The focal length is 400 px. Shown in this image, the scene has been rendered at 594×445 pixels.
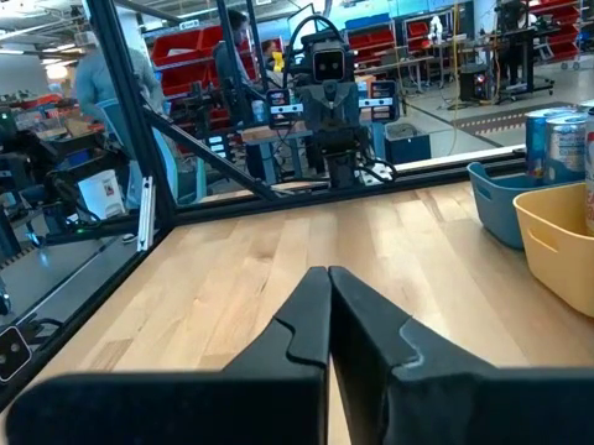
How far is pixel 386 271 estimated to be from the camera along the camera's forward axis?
1.552 ft

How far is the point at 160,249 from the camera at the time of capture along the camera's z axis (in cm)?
70.2

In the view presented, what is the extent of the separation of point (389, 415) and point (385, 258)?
1.483ft

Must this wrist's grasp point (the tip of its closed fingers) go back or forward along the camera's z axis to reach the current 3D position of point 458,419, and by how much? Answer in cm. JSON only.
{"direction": "back", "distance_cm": 6.7}

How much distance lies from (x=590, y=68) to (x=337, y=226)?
485.6cm

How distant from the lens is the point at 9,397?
1.259ft

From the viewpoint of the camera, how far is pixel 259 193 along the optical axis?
0.803 meters

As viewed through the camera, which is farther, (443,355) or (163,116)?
(163,116)

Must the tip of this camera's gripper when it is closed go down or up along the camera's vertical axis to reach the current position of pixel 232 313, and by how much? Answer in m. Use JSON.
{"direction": "down", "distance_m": 0.084}

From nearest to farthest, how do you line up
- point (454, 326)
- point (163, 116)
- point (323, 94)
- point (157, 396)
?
point (157, 396)
point (454, 326)
point (323, 94)
point (163, 116)

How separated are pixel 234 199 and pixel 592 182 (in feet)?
2.020

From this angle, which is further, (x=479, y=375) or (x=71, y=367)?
(x=71, y=367)

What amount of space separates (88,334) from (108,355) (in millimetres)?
70

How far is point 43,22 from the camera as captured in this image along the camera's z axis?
3676 mm

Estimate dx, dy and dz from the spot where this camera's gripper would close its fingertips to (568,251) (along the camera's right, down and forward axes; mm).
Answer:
(213, 5, 218)

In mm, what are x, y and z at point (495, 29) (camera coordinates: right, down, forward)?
(1999, -1952, 4020)

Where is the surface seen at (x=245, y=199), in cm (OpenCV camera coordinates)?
(-10.7, -4.8, 82.8)

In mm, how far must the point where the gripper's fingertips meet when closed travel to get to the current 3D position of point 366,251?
432

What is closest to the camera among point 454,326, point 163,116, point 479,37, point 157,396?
point 157,396

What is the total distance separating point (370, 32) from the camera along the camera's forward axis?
4148 millimetres

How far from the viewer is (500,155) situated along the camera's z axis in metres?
0.770

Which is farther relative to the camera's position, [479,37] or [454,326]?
[479,37]

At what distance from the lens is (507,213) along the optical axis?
451 millimetres

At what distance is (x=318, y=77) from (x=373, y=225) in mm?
234

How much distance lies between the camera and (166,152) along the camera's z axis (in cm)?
82.3

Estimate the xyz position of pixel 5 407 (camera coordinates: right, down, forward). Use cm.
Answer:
(-28.0, 17.7, 37.5)

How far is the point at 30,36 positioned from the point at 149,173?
158.81 inches
